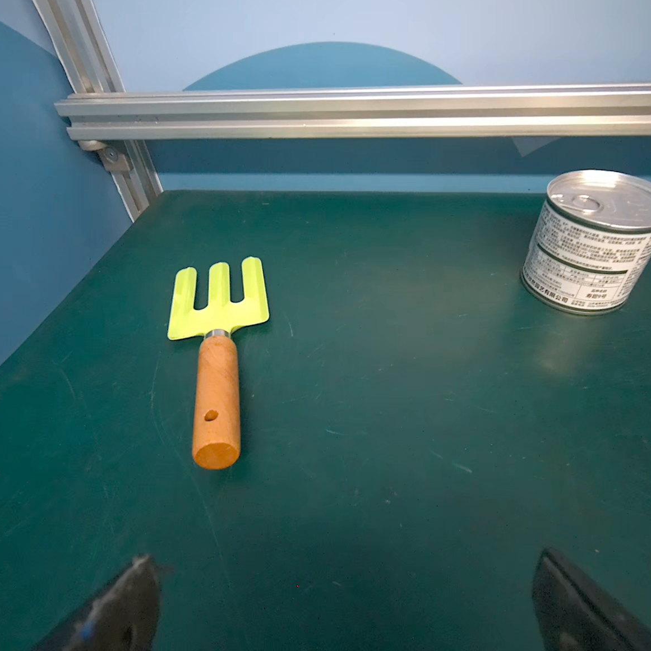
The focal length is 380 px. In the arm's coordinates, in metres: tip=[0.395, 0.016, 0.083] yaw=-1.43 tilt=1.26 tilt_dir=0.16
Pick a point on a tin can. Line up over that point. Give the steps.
Tin can: at (595, 242)
Where the gripper would land: (355, 621)
Error right in the image ≈ 0.145 m
Error up in the image ≈ 0.163 m
Image right, in the arm's axes = (cos(yaw), sin(yaw)) = (cos(-1.43), sin(-1.43)) = (0.140, -0.990)
Image up, in the arm's axes = (-sin(yaw), cos(yaw)) = (0.990, 0.140)
Move = error right · image right + error up · image up = 0.145 · (0.140, -0.990) + 0.163 · (0.990, 0.140) = (0.182, -0.121) m
Goal = tip + move = (0.395, 0.016) + (0.182, -0.121) = (0.577, -0.105) m
Distance to move = √(0.182² + (-0.121)²) = 0.219 m
Lined up to begin with (within 0.02 m)? 0.219 ≥ 0.02, so no
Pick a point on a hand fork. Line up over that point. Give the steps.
Hand fork: at (217, 356)
Where the gripper would land: (355, 621)
Error right in the image ≈ -0.078 m
Error up in the image ≈ 0.117 m
Image right, in the arm's axes = (cos(yaw), sin(yaw)) = (cos(-1.43), sin(-1.43)) = (0.140, -0.990)
Image up, in the arm's axes = (-sin(yaw), cos(yaw)) = (0.990, 0.140)
Move = error right · image right + error up · image up = -0.078 · (0.140, -0.990) + 0.117 · (0.990, 0.140) = (0.105, 0.094) m
Goal = tip + move = (0.395, 0.016) + (0.105, 0.094) = (0.500, 0.110) m
Distance to move = √(0.105² + 0.094²) = 0.141 m
Lined up to begin with (within 0.02 m)? 0.141 ≥ 0.02, so no
